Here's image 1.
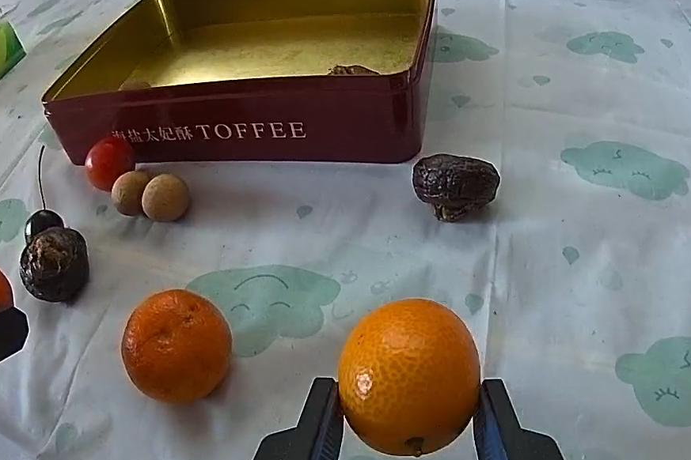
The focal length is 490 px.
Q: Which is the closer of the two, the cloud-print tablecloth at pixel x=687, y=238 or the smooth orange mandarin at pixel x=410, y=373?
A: the smooth orange mandarin
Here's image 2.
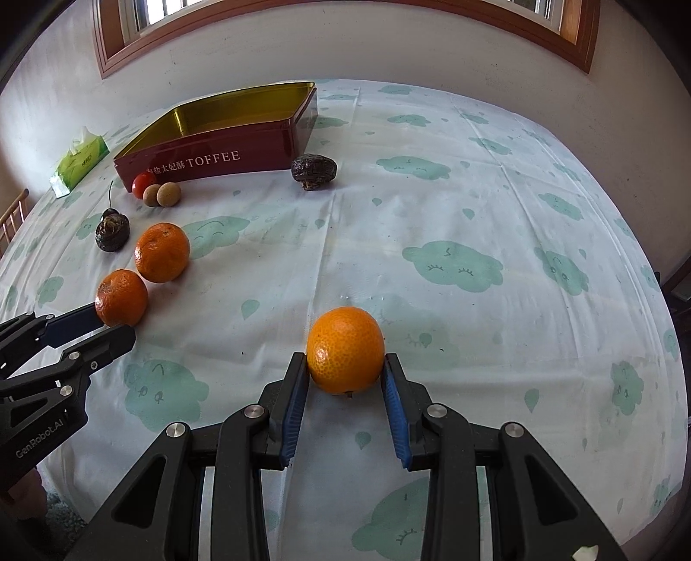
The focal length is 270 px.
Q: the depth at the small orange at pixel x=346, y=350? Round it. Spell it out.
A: four inches
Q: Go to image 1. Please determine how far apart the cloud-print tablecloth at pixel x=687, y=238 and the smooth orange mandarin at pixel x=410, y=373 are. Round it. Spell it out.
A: seven inches
